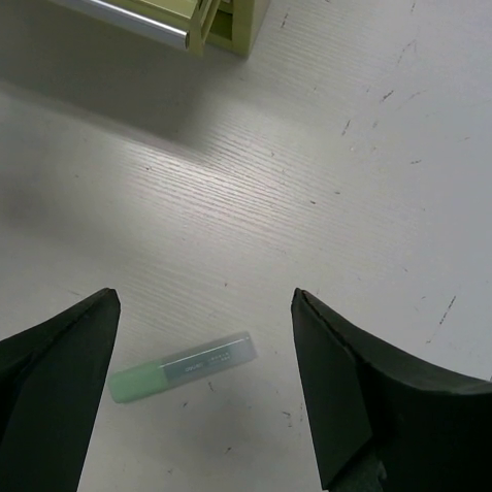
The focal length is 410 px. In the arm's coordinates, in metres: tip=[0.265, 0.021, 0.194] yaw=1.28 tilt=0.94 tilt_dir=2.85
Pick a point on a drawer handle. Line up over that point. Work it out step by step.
Drawer handle: at (135, 23)
Spot straight below the gripper: (213, 286)
Error right in the image ≈ -0.039 m
Error up in the image ≈ 0.137 m
Image right, in the arm's axes = (cos(yaw), sin(yaw)) = (cos(1.28), sin(1.28)) = (0.287, 0.958)
Image up, in the arm's axes = (-sin(yaw), cos(yaw)) = (-0.958, 0.287)
Move = error right × image right + error up × image up = -0.039 × (0.287, 0.958) + 0.137 × (-0.958, 0.287) = (-0.142, 0.002) m
Goal = tip + move = (0.265, 0.021) + (-0.142, 0.002) = (0.123, 0.023) m
Length of the move = √((-0.142)² + 0.002²) = 0.142 m
Already lined up (within 0.02 m)? 0.142 ≥ 0.02, so no
